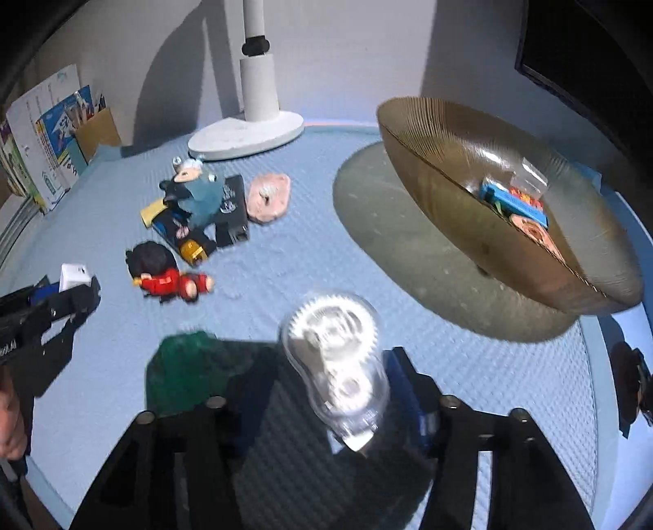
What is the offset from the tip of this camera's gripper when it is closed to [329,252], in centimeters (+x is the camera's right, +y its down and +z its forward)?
(-0.1, -5.9, 3.3)

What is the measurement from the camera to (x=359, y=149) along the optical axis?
0.249 m

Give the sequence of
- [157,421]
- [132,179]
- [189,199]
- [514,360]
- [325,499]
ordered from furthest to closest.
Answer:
[132,179]
[189,199]
[514,360]
[325,499]
[157,421]

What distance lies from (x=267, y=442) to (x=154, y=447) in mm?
59

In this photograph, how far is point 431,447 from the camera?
2.51 inches

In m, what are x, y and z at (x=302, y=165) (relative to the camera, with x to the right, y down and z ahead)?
(-0.027, -0.120, 0.227)

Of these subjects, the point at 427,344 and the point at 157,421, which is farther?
the point at 427,344

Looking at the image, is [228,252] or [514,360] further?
[228,252]

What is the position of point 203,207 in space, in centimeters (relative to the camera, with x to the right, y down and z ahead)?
(-9.2, -5.8, 16.2)

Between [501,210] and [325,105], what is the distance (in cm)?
29.8

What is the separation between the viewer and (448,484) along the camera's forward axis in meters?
0.042

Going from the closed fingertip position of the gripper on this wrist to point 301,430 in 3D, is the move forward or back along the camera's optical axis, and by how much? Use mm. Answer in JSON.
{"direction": "back", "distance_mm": 27}

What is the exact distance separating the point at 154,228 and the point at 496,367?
0.270m

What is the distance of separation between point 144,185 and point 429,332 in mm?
331

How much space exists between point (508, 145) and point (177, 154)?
430mm

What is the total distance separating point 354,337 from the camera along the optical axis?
118 millimetres

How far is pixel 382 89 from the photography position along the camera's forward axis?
287mm

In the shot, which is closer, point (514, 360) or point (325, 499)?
point (325, 499)

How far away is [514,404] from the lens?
103 mm

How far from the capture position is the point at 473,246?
4.17 inches

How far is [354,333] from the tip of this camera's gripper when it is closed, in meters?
0.021

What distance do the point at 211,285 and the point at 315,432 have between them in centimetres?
10.3

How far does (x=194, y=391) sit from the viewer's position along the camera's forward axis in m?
0.109

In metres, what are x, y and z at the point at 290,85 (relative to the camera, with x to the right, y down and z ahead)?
(-0.060, -0.310, 0.291)

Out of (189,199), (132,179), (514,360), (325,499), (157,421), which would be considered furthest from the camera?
(132,179)

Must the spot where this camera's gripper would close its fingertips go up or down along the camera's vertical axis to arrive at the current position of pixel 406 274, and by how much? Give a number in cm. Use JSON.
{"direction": "up", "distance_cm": 4.5}

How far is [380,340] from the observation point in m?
0.128
